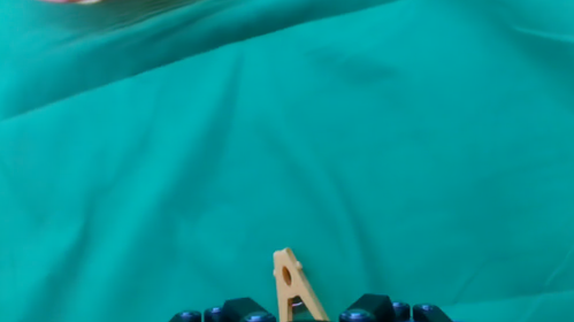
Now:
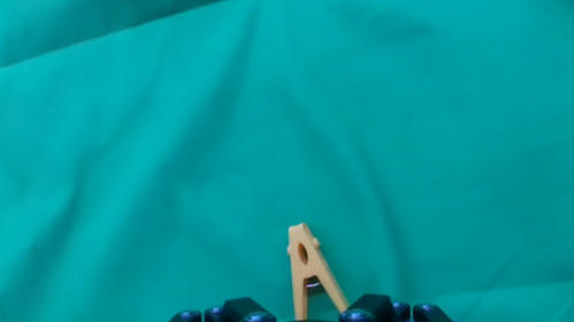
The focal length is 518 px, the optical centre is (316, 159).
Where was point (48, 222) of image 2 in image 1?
[62, 253]
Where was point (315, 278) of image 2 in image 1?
[298, 298]
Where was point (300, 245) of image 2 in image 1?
[284, 268]
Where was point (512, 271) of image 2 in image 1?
[474, 287]
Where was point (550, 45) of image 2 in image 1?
[501, 82]
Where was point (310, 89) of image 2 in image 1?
[290, 127]
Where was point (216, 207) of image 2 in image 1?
[210, 235]
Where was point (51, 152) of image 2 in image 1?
[62, 190]
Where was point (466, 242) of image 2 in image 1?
[432, 261]
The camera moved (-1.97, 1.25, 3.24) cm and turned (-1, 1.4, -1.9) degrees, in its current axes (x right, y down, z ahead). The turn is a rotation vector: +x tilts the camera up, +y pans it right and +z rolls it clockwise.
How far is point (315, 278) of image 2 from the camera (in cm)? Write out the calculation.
Same point in image 1: (298, 298)
Lens distortion: small
With the camera's turn undone = (298, 298) rotated by (1, -1.4, 1.9) degrees = (281, 288)
Disparity in x = 281 - 315 = -34 px
Pixels from centre = 281 - 316 = -35 px
Depth = (focal length * move right - pixels from centre * move ahead) / disparity = (518 * (-1.97) - (-35) * 3.24) / (-34) = (-1020.46 - (-113.4)) / (-34) = -907.06 / (-34) = 26.7 cm
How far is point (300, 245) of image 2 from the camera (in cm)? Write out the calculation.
Same point in image 1: (284, 268)
Lens distortion: small
With the camera's turn undone = (284, 268) rotated by (1, -1.4, 1.9) degrees = (268, 257)
Disparity in x = 268 - 300 = -32 px
Pixels from centre = 268 - 316 = -48 px
Depth = (focal length * move right - pixels from centre * move ahead) / disparity = (518 * (-1.97) - (-48) * 3.24) / (-32) = (-1020.46 - (-155.52)) / (-32) = -864.94 / (-32) = 27.0 cm
